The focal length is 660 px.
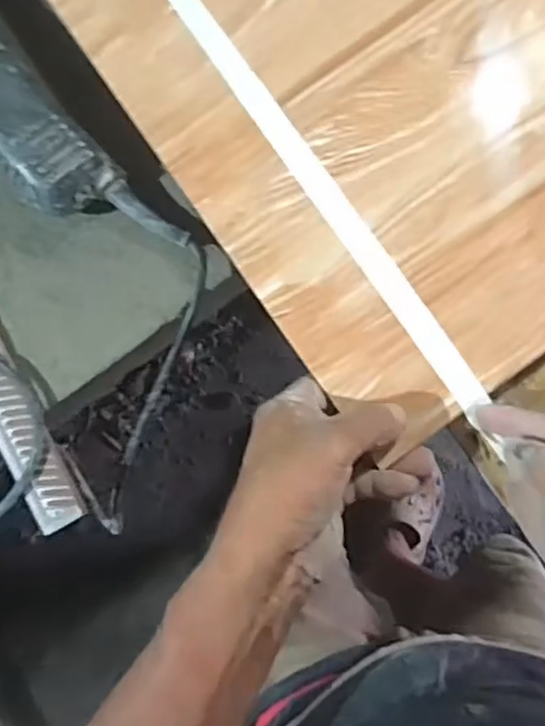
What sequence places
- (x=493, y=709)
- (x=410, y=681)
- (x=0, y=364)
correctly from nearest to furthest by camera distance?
(x=493, y=709) → (x=410, y=681) → (x=0, y=364)

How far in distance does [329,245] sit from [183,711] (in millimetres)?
249

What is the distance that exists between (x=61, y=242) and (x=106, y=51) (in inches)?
5.20

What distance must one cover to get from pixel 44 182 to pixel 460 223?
0.25m

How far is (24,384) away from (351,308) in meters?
0.22

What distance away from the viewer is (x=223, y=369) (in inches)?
54.04

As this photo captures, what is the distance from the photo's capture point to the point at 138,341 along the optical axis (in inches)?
18.20

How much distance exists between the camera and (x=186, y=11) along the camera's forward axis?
1.323 feet

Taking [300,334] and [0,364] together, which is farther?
[0,364]

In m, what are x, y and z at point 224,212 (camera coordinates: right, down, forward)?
(-0.028, -0.093, 0.401)

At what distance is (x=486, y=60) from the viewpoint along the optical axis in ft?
1.27

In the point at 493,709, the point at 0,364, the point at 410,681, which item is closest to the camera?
the point at 493,709

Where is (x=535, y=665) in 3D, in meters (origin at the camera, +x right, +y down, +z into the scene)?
(0.154, 0.175, 0.390)

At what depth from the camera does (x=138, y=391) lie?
4.509 feet

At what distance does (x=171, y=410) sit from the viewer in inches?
54.17

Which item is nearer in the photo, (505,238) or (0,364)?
(505,238)

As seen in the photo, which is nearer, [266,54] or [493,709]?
[493,709]

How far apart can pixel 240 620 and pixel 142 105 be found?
0.30 m

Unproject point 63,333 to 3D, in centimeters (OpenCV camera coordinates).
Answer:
(-14.0, -2.2, 46.8)

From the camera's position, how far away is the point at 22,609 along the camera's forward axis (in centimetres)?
142.0

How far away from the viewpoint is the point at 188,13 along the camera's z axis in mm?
403

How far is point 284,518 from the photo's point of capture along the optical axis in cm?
32.2

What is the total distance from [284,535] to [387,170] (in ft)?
0.72
